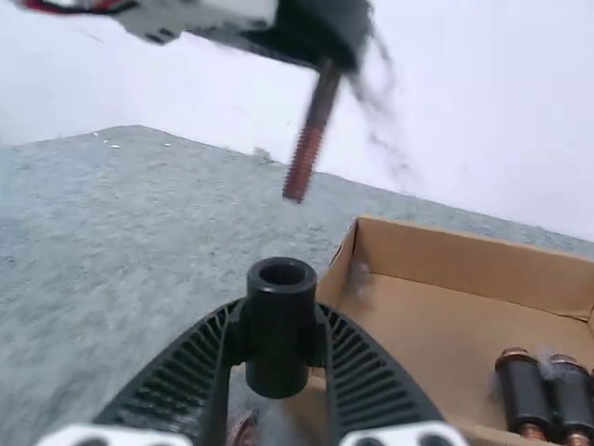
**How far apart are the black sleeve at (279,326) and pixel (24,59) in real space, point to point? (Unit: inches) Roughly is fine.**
32

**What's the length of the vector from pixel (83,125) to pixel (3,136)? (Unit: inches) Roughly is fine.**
10

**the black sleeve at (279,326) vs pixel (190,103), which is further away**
pixel (190,103)

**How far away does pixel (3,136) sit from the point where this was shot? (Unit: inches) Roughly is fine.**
32

